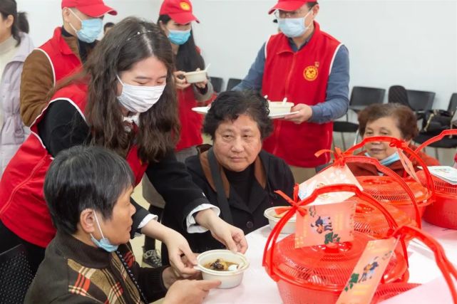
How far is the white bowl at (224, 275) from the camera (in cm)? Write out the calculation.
Edges: (197, 266), (248, 266)
Physical size ≈ 13.9 cm
Apparent size = 248 - 197 = 51 px
Focal length ≈ 460 px
Depth = focal length · physical size / apparent size = 460 · 13.9 / 51 = 125.4 cm
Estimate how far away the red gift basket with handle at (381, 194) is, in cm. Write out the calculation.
Edges: (336, 148), (384, 236)
Physical size ≈ 29.6 cm
Apparent size = √((384 - 336)² + (236 - 148)²) = 100 px
Depth = focal length · physical size / apparent size = 460 · 29.6 / 100 = 136.2 cm
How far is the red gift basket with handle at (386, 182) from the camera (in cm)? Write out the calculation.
Edges: (348, 149), (431, 200)
Physical size ≈ 32.5 cm
Apparent size = √((431 - 348)² + (200 - 149)²) = 97 px
Depth = focal length · physical size / apparent size = 460 · 32.5 / 97 = 154.1 cm
